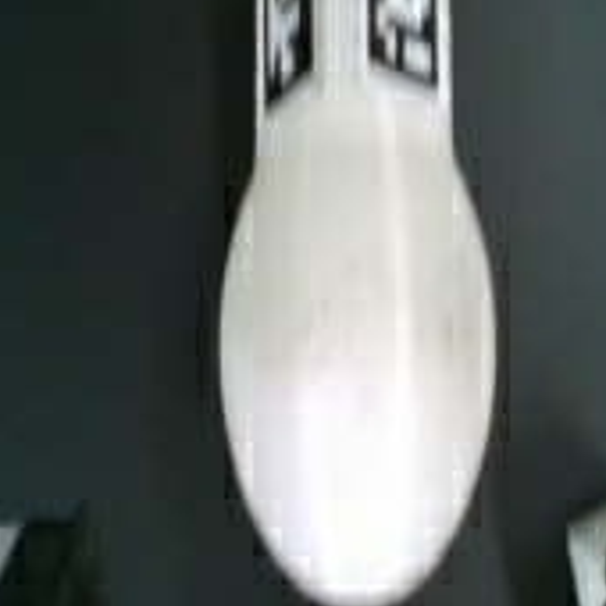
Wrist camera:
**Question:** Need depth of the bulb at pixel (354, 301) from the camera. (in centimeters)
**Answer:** It's 10.0 centimeters away.

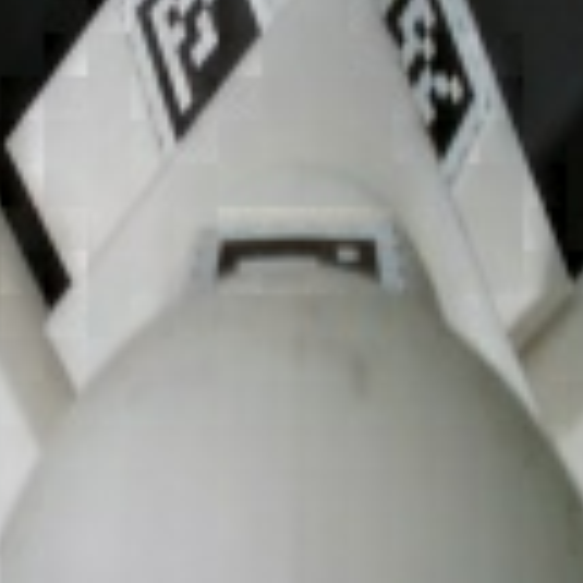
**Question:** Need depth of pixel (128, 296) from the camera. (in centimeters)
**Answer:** It's 13.2 centimeters away.

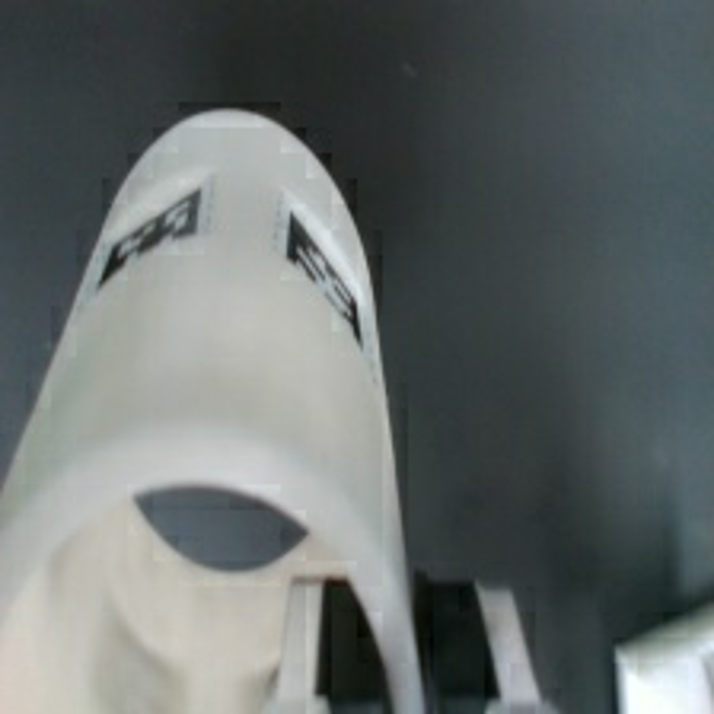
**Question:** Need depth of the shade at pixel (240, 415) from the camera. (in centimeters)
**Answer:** It's 7.5 centimeters away.

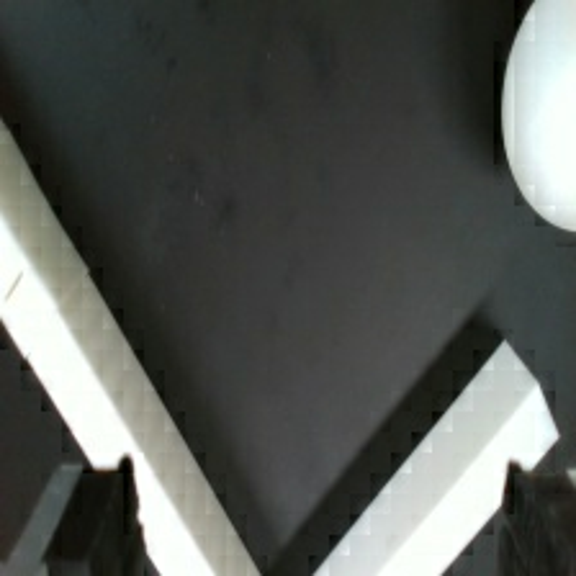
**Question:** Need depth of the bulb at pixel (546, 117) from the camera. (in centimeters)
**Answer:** It's 15.3 centimeters away.

